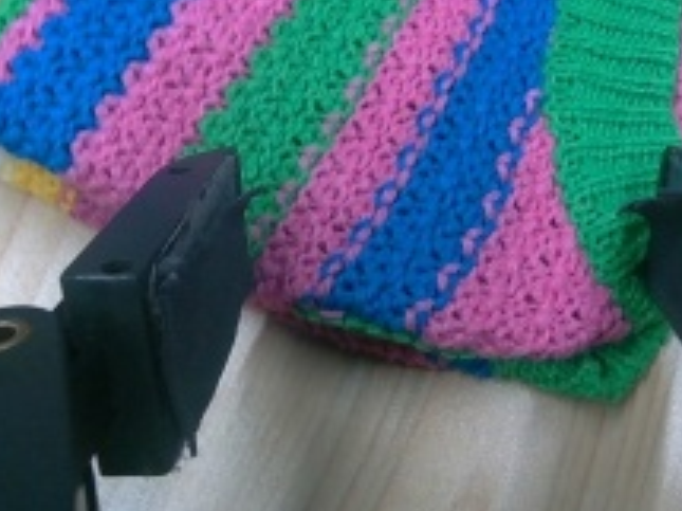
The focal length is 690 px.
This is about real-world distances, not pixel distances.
Say how far pixel (382, 426) is from pixel (274, 420).

0.6 in

From where this photo was taken, how far away is pixel (71, 312)?

2.8 in

How far does pixel (242, 249) lie from the point of view of this shot?

3.7 in

Checking: how far is pixel (382, 426) from my camera right now?

4.2 in

Along the viewing direction, how far away is pixel (563, 128)?

3.9 in

How far off is pixel (242, 249) from pixel (71, 312)?

1.1 in

